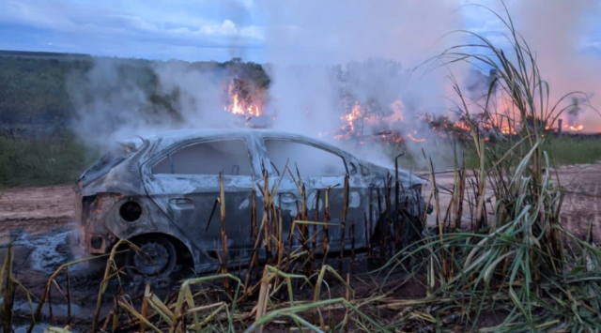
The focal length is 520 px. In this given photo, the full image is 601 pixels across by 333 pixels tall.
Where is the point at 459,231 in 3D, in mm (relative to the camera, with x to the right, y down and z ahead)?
(1184, 482, 3863)

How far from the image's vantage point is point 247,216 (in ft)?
17.7

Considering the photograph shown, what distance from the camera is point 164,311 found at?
99.8 inches

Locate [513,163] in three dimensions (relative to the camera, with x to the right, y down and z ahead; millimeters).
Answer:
(1516, -20, 3699)

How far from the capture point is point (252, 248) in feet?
17.9

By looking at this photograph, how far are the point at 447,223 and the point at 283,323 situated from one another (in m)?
1.90

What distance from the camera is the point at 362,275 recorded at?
15.2 feet

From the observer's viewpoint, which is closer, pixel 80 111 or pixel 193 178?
pixel 193 178

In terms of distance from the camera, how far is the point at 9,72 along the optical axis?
123ft

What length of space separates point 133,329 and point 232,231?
84.3 inches

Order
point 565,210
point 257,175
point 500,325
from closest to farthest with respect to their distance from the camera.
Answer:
point 500,325 → point 257,175 → point 565,210

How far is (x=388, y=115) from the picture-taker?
610 inches

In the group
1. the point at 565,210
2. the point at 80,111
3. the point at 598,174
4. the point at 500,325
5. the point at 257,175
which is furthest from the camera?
the point at 80,111

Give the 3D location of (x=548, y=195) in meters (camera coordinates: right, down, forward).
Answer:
(1.59, 0.19, 3.32)

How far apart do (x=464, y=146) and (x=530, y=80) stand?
0.95 m

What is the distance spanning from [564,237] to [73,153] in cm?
1341

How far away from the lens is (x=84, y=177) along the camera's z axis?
17.6 ft

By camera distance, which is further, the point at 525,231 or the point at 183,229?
the point at 183,229

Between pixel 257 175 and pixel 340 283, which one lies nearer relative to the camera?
pixel 340 283

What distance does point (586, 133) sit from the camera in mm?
23625

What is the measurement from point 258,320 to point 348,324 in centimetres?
164

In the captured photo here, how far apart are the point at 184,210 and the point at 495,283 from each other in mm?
3000

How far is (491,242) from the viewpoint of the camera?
10.9 ft
